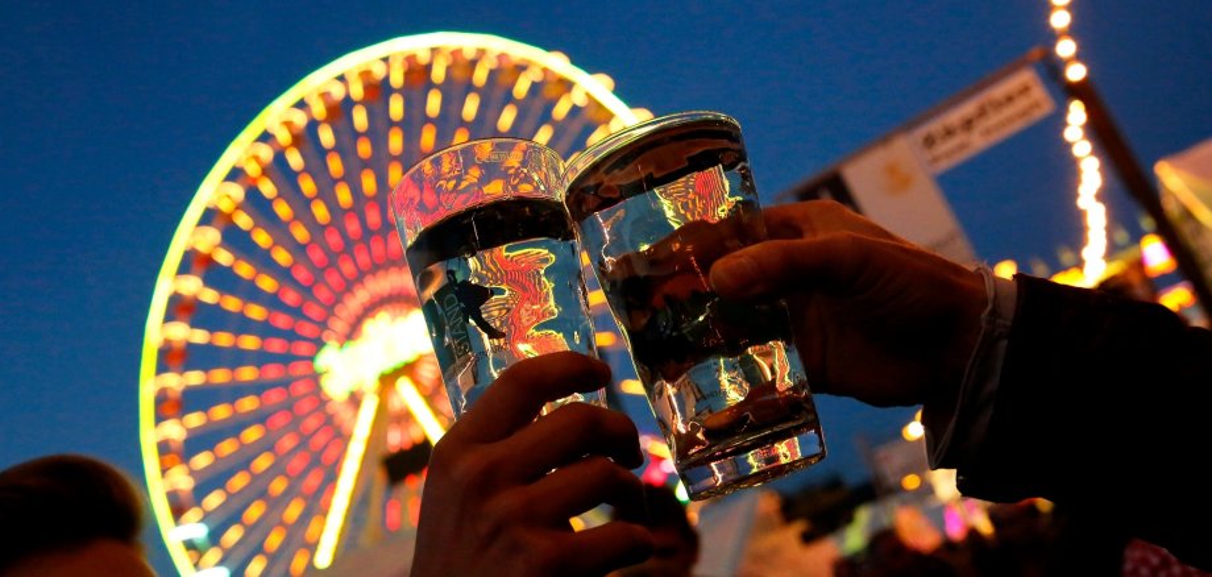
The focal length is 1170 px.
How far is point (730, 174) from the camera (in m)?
0.480
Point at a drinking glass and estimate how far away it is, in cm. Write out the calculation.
Position in the image: (673, 302)
Edges: (636, 125), (758, 484)
Apparent size = sqrt((758 - 636)**2 + (484 - 125)**2) = 379 px
Real size ~ 15.0 cm
Depth = focal length * real size / apparent size = 1170 * 15.0 / 379 = 46.3 cm
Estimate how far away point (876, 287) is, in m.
0.525
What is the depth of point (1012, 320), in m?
0.522
